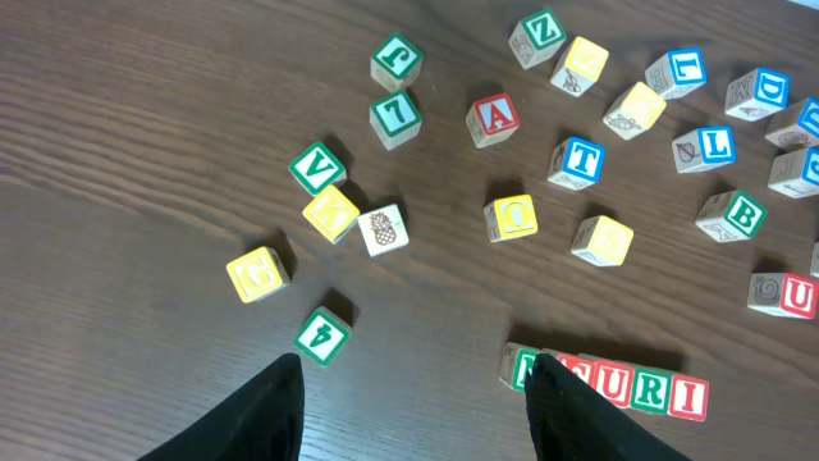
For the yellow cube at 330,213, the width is 33 mm.
